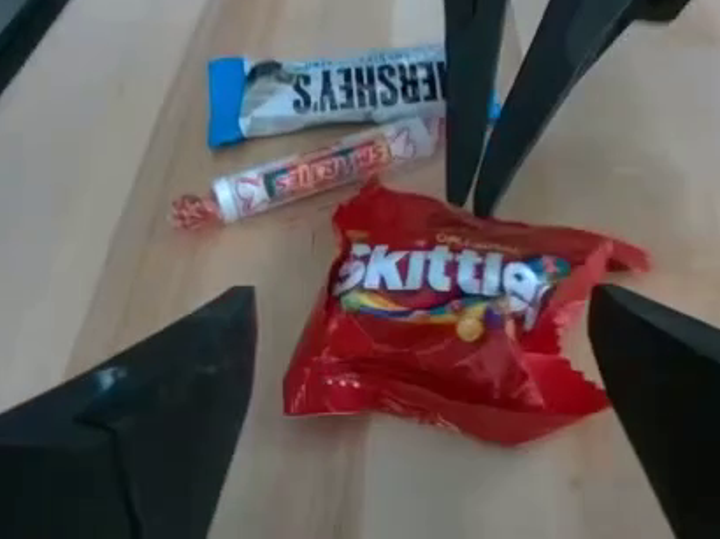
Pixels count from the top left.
so is the thin pinkish stick located at column 309, row 179 more than 3 centimeters from the fingertips in a straight line or what? Write 1 for yes and 0 for no.
=> 1
hey, is the gripper to the right of the blue-and-white bar located at column 336, row 83 right now? Write 1 for yes and 0 for no.
=> 1
Would a 10 centimeters forward shift leave the gripper's fingertips beyond the blue-and-white bar located at column 336, row 83? Write 1 for yes and 0 for no.
=> 1
The thin pinkish stick located at column 309, row 179 remains still. In the picture, must the blue-and-white bar located at column 336, row 83 travel down or up to get to it?
=> down
